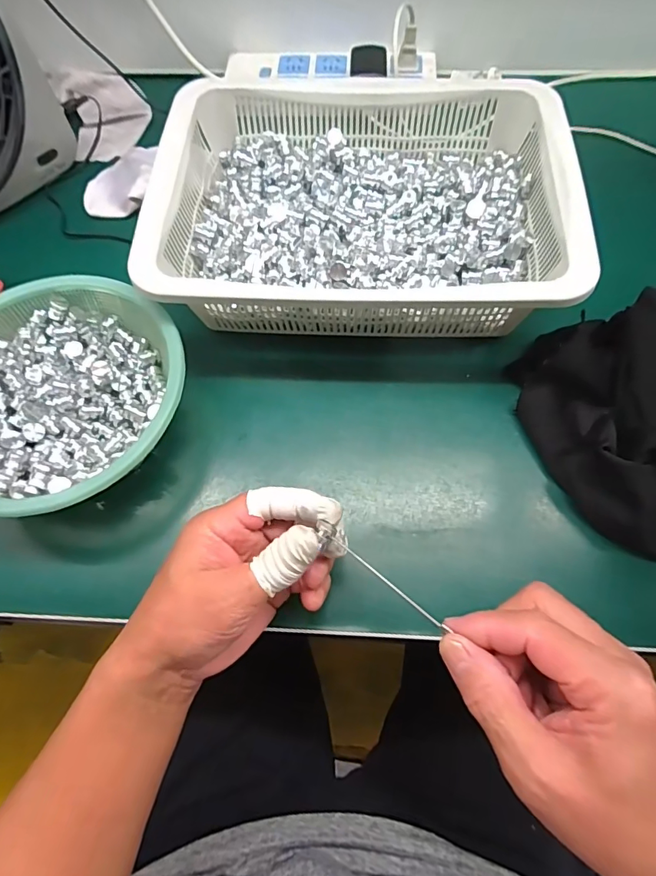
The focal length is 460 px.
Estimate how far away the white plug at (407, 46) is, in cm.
48.8
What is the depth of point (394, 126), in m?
0.358
